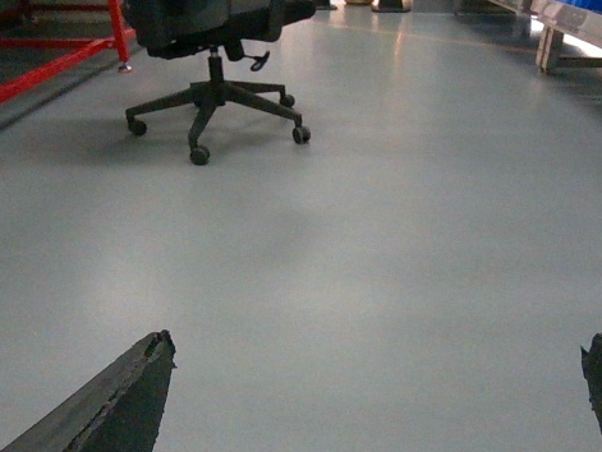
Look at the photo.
[request] what's the gap in depth from the spot at <150, 430> to the spot at <304, 178>
I need it in m. Format: JSON
[reply] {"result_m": 1.43}
[request] In this picture, how far from the camera is the spot at <274, 146> (m)? Format: JSON
[reply] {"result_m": 1.75}
[request] How far is the spot at <162, 169> from where the picture was taken (m)? Format: JSON
[reply] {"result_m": 1.60}
